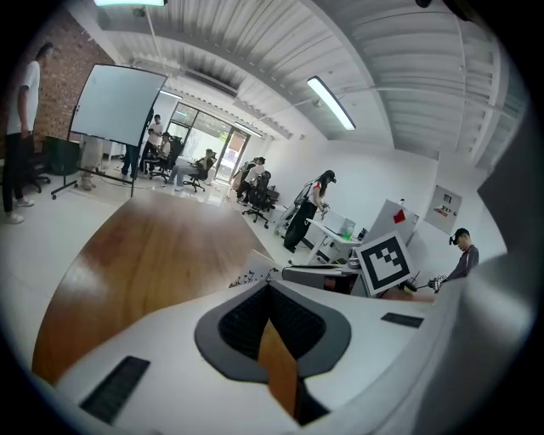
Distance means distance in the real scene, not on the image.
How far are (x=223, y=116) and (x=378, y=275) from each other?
5760 millimetres

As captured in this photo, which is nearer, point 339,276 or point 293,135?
point 339,276

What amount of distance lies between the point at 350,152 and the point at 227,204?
3.414 metres

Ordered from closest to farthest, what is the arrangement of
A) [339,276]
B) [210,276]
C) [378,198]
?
[339,276]
[210,276]
[378,198]

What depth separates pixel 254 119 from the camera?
4.019 m

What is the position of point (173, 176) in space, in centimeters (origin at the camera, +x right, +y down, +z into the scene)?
(-228.6, -91.2, 257.8)

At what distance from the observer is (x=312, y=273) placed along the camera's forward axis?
0.183 metres

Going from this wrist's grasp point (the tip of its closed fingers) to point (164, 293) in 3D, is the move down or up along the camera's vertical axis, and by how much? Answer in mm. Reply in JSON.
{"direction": "down", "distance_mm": 113}

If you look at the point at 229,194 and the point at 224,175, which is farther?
the point at 224,175

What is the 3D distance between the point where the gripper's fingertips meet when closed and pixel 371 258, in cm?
12.1

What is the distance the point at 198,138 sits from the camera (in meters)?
4.075

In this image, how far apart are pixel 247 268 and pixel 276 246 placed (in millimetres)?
2187

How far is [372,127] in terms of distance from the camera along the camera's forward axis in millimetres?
1914

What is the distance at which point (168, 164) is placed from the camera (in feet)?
8.141

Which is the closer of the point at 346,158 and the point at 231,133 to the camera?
the point at 346,158

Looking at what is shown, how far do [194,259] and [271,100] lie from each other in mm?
3913

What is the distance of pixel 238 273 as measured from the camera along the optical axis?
0.367m

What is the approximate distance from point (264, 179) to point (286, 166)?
1872mm

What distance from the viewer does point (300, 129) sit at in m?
3.756

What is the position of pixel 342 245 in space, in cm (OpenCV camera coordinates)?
(146.3, 64.0, 238.4)

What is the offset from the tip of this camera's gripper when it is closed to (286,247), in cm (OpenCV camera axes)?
(30.4, 60.1, 237.4)

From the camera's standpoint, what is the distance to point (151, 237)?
1.008 feet

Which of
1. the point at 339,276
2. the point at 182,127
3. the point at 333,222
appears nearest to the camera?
the point at 339,276

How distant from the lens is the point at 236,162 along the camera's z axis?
4.808 m

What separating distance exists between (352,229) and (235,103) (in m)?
4.555

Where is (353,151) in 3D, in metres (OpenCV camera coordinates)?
(2.055, -1.564, 2.683)

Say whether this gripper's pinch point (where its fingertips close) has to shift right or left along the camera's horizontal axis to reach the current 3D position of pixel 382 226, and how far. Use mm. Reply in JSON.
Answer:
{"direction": "right", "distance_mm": 1551}
